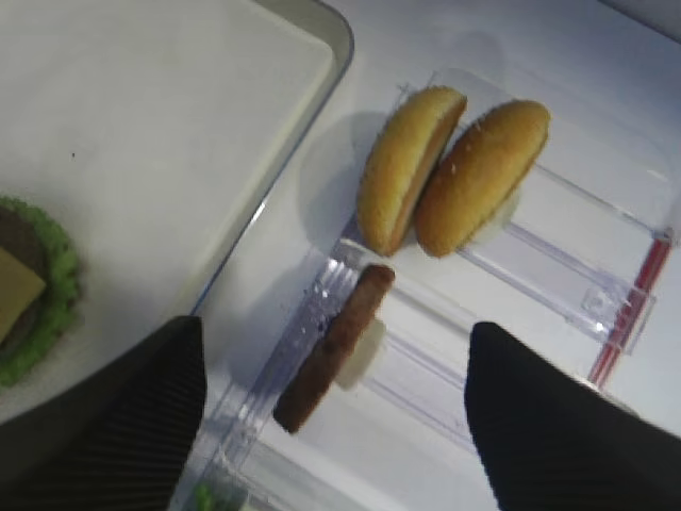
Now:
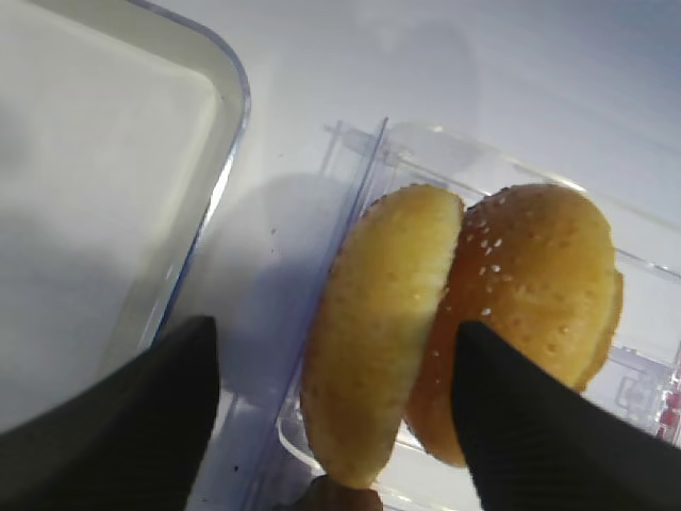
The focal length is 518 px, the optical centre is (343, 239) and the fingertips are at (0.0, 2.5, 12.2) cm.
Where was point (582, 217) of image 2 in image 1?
[532, 106]
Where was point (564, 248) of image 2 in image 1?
[516, 115]
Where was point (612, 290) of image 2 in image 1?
[539, 139]
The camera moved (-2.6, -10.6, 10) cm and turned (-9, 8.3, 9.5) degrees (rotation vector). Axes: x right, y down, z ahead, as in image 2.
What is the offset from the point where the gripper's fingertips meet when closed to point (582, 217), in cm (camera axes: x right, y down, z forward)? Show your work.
Same point in image 1: (532, 106)
Lens distortion: small
Corrected for the turn = (532, 106) rotated by (9, -8.3, -9.5) degrees = (428, -2)
Disparity in y = -2 − 217 = -219 px
Pixels from centre = -2 − 239 = -241 px
Depth = (focal length × move down − pixels from centre × move ahead) ÷ disparity = (518 × (-10.6) − (-241) × 10) ÷ (-219) = (-5490.8 − (-2410)) ÷ (-219) = -3080.8 ÷ (-219) = 14.1 cm
Right of the camera = (x − centre x) × depth ÷ focal length = (582 − 343) × 14.1 ÷ 518 = 6.5 cm
Down from the camera = (y − centre y) × depth ÷ focal length = (217 − 239) × 14.1 ÷ 518 = -0.6 cm
From the fingertips = (right, down, depth) − fingertips = (6.5, -0.6, 14.1) − (0.0, 2.5, 12.2) = (6.5, -3.1, 1.9) cm
Between the fingers? no
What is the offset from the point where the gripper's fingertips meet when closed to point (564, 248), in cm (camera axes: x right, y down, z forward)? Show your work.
Same point in image 1: (516, 115)
Lens distortion: small
Corrected for the turn = (516, 115) rotated by (9, -8.3, -9.5) degrees = (413, 9)
Disparity in y = 9 − 248 = -239 px
Pixels from centre = 9 − 239 = -230 px
Depth = (focal length × move down − pixels from centre × move ahead) ÷ disparity = (518 × (-10.6) − (-230) × 10) ÷ (-239) = (-5490.8 − (-2300)) ÷ (-239) = -3190.8 ÷ (-239) = 13.4 cm
Right of the camera = (x − centre x) × depth ÷ focal length = (564 − 343) × 13.4 ÷ 518 = 5.7 cm
Down from the camera = (y − centre y) × depth ÷ focal length = (248 − 239) × 13.4 ÷ 518 = 0.2 cm
From the fingertips = (right, down, depth) − fingertips = (5.7, 0.2, 13.4) − (0.0, 2.5, 12.2) = (5.7, -2.3, 1.2) cm
Between the fingers? no
